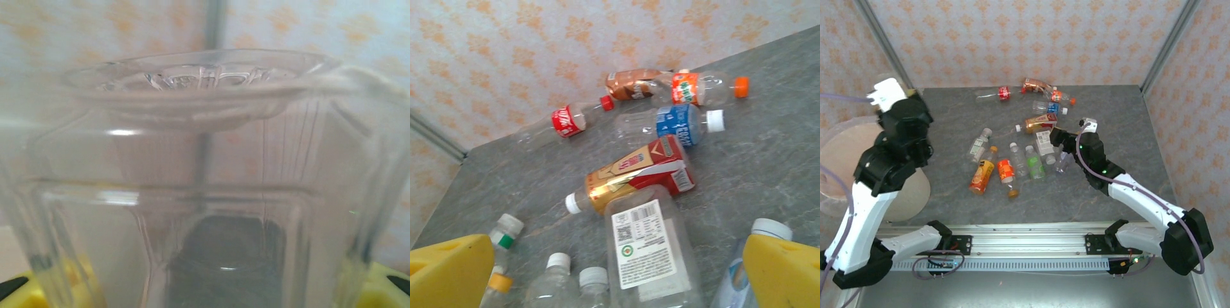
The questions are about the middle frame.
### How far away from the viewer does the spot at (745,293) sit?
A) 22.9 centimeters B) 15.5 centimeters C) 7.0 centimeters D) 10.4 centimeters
A) 22.9 centimeters

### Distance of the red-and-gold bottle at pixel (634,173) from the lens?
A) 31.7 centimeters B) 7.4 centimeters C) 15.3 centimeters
A) 31.7 centimeters

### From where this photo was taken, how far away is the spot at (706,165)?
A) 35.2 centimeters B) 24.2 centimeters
A) 35.2 centimeters

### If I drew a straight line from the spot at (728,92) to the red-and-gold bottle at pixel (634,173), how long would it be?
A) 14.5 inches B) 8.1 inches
B) 8.1 inches

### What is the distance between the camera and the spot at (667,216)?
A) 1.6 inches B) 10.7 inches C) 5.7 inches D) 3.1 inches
B) 10.7 inches

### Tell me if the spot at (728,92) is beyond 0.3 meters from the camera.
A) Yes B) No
A) Yes

